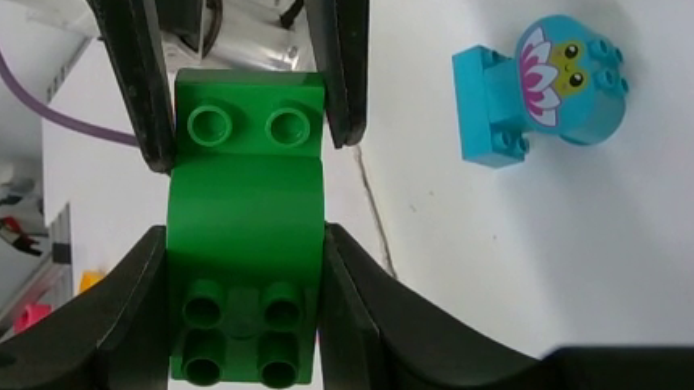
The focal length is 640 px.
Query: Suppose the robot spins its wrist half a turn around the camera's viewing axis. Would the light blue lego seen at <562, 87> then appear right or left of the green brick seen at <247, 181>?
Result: Left.
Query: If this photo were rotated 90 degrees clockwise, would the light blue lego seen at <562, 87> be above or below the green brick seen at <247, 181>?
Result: Below.
